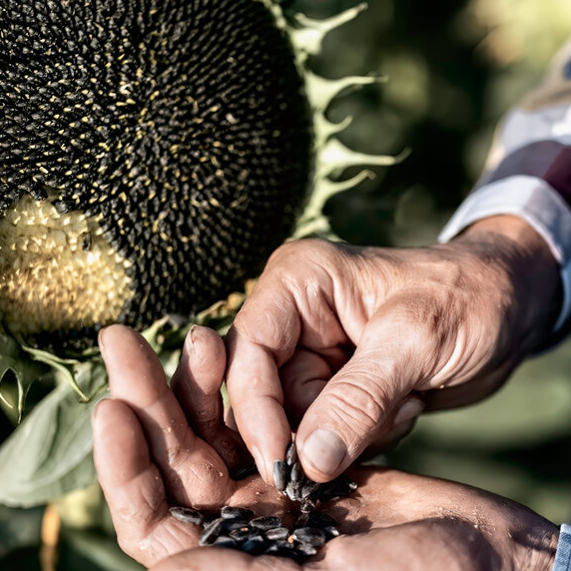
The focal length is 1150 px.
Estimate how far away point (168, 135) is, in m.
0.48
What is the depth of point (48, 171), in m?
0.46
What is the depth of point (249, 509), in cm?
48.7
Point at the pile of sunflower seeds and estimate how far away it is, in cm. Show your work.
Position in the image: (275, 526)
Endpoints: (201, 535), (354, 490)
Size in the image = sqrt((354 - 201)**2 + (535 - 490)**2) = 159 px
Physical size ~ 6.5 cm
Depth = focal length * physical size / size in the image = 1150 * 6.5 / 159 = 47.0 cm
